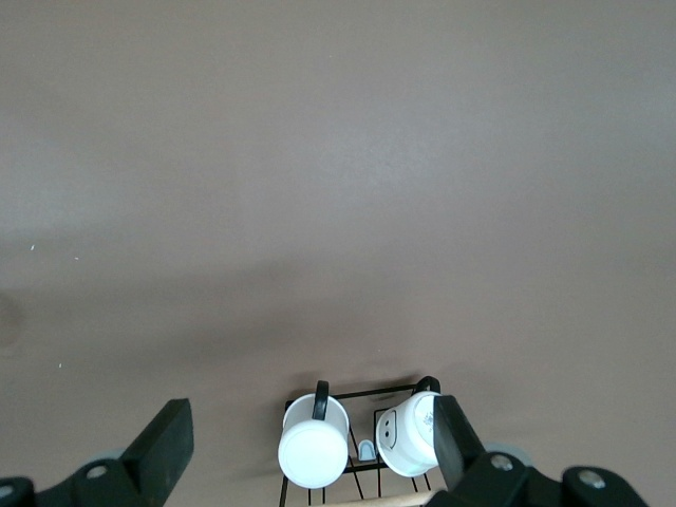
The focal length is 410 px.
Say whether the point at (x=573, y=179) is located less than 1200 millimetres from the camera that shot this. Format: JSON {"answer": true}
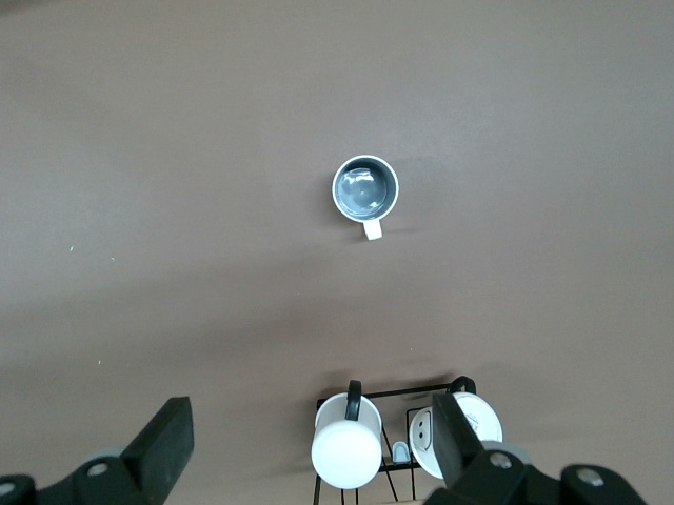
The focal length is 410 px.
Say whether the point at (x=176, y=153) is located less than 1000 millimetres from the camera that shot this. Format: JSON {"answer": true}
